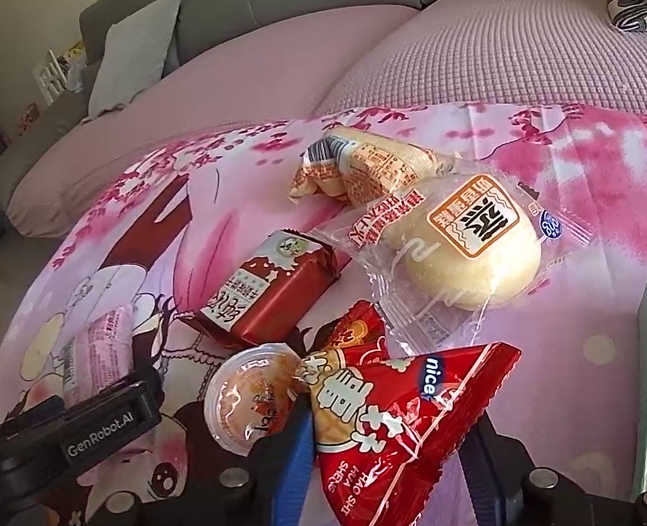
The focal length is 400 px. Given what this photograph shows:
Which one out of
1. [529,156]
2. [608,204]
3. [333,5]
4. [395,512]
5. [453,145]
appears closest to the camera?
[395,512]

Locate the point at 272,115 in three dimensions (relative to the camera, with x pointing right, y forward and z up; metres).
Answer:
(-0.067, 0.464, 0.183)

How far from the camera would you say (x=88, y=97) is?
1464 mm

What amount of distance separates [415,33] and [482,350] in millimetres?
487

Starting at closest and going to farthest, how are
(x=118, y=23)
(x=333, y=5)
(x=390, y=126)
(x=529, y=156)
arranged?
(x=529, y=156) < (x=390, y=126) < (x=333, y=5) < (x=118, y=23)

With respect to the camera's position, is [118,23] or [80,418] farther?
[118,23]

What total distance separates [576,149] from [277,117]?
1.152 feet

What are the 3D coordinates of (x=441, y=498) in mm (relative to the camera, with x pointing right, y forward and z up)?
(39, 116, -82)

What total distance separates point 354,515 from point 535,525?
0.052 m

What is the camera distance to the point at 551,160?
0.660 ft

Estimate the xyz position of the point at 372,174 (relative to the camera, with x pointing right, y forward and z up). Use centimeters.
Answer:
(2.4, 19.4, 4.4)

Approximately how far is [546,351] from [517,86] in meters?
0.249

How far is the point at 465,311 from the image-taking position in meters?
0.133

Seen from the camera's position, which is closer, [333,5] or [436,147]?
[436,147]

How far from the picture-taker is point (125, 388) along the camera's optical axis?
0.526ft

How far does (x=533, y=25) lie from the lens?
33.8cm

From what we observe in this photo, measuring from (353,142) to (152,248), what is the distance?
174 millimetres

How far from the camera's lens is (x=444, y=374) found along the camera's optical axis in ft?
0.337

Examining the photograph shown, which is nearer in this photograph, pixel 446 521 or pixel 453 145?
pixel 446 521

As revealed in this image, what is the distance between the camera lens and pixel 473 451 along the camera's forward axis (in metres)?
0.086

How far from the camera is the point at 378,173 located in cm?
19.2

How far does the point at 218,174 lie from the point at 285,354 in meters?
0.225

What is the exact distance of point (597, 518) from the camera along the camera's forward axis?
53mm
